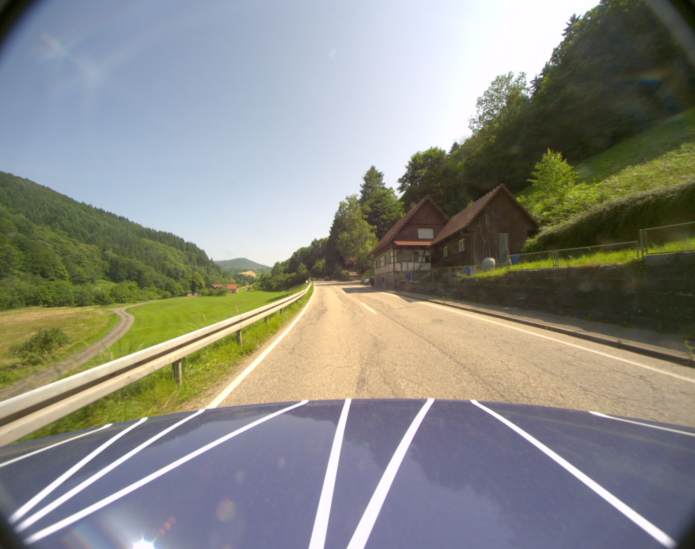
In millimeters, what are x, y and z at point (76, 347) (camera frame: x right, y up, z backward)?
(-43309, -11215, -38866)

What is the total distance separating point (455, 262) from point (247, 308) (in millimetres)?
64215

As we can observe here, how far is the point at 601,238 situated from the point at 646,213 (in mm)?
2316

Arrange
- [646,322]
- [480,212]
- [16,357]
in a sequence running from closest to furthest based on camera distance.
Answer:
[646,322], [480,212], [16,357]

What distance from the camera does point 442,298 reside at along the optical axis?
14.3m

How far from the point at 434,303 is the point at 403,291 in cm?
749

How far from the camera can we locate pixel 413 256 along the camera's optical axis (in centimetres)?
2325

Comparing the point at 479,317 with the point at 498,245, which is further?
the point at 498,245

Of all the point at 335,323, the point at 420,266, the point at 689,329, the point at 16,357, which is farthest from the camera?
the point at 16,357

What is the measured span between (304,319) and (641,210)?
12.8 metres

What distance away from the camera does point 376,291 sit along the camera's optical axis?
23.4 metres

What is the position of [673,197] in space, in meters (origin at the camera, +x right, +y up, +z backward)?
(10.21, 2.50, -7.68)

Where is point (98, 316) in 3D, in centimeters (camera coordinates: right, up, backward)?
(-7592, -1187, -7406)

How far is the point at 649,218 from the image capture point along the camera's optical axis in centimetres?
833

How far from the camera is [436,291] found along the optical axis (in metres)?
15.3

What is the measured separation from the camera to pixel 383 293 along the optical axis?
2109cm

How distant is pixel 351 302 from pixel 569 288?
412 inches

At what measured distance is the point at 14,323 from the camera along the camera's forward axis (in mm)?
57314

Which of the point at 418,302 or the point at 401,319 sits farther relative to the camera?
the point at 418,302

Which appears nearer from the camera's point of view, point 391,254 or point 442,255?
point 442,255

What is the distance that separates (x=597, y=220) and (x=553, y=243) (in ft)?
10.3

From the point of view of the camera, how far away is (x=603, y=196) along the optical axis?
40.7 ft

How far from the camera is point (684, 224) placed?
25.6 feet
